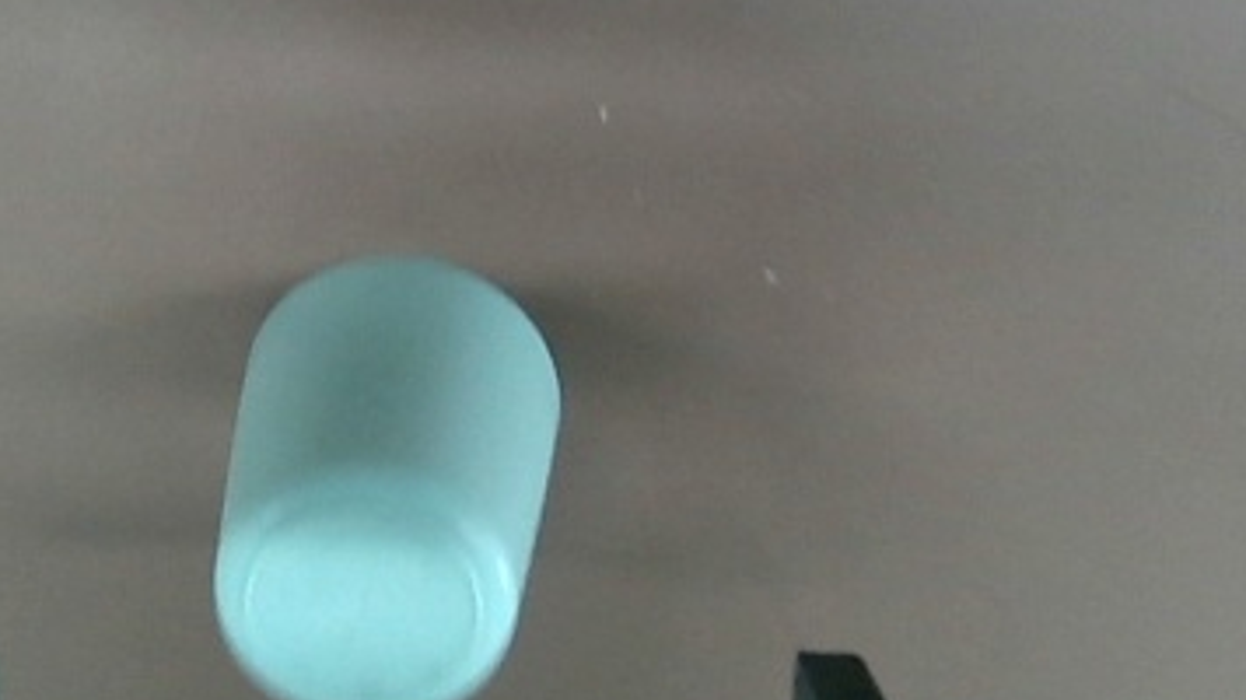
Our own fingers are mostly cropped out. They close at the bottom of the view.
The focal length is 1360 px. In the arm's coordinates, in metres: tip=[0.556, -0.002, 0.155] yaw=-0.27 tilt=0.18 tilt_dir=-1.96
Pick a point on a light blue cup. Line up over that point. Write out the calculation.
Light blue cup: at (400, 393)
Where the gripper would land: (459, 253)
Error right in the image ≈ -0.010 m
Error up in the image ≈ -0.012 m
Image right, in the arm's axes = (cos(yaw), sin(yaw)) = (cos(-0.27), sin(-0.27)) = (0.964, -0.267)
Image up, in the arm's axes = (-sin(yaw), cos(yaw)) = (0.267, 0.964)
Move = error right * image right + error up * image up = -0.010 * (0.964, -0.267) + (-0.012) * (0.267, 0.964) = (-0.013, -0.009) m
Target = tip + move = (0.556, -0.002) + (-0.013, -0.009) = (0.543, -0.011) m
Length of the move = sqrt((-0.013)^2 + (-0.009)^2) = 0.016 m
Lined up before the move (within 0.02 m)? 0.016 < 0.02, so yes
